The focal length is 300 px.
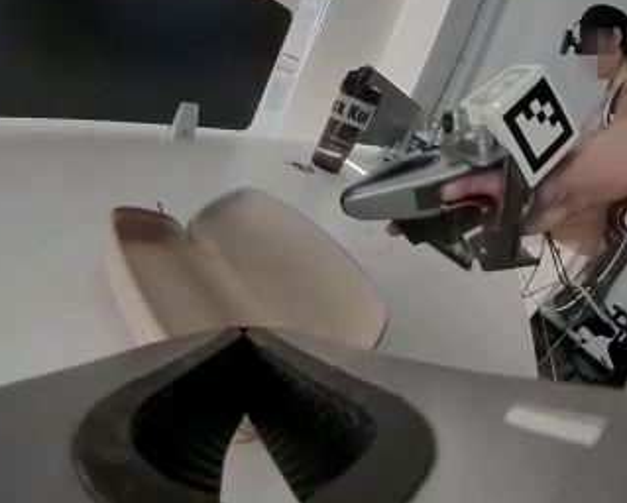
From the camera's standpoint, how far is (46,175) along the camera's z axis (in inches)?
7.67

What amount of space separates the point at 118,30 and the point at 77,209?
8.81 inches

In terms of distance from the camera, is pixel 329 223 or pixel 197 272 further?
pixel 329 223

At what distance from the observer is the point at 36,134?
22.2 centimetres

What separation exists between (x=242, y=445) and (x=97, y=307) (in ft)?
0.377

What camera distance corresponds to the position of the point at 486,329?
1.240 ft

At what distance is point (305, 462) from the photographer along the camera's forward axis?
91 mm

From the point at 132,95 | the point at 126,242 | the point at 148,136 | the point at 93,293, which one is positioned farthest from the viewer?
the point at 148,136

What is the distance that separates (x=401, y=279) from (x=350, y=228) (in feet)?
0.321

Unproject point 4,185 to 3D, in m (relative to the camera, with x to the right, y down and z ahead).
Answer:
(-0.252, -0.042, 0.160)

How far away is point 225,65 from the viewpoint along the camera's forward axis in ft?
1.264

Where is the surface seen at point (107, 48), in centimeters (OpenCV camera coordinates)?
(-22.9, -22.7, 23.2)

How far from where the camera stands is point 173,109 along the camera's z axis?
14.46 inches

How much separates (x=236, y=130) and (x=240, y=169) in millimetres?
152

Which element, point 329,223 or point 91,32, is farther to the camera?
point 329,223

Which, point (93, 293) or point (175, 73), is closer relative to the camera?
point (93, 293)

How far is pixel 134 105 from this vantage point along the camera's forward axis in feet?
1.025

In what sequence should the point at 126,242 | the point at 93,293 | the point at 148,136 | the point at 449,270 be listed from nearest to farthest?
the point at 93,293, the point at 126,242, the point at 148,136, the point at 449,270

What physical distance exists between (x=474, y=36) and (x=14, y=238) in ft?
9.892

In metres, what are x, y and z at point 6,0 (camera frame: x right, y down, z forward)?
(-0.274, -0.221, 0.116)

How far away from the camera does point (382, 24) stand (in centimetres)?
115.3

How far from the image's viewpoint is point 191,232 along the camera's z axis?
216 mm

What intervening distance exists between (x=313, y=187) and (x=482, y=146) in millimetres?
307
